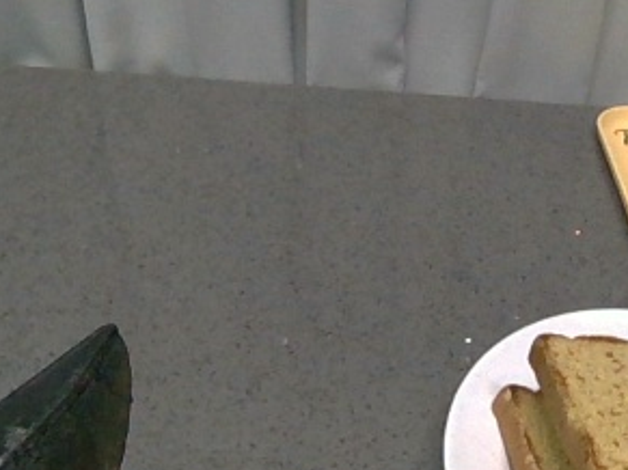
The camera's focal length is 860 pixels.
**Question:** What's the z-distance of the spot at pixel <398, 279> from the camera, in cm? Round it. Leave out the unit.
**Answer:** 53

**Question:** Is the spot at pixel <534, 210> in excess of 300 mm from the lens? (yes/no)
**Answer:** Yes

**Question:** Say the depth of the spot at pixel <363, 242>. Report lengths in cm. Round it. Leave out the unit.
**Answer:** 56

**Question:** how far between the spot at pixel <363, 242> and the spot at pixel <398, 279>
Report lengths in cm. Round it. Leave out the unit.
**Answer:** 4

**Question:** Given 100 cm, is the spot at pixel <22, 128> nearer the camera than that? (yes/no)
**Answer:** Yes

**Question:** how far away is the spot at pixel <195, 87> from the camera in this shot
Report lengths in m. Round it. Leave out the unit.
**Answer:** 0.75

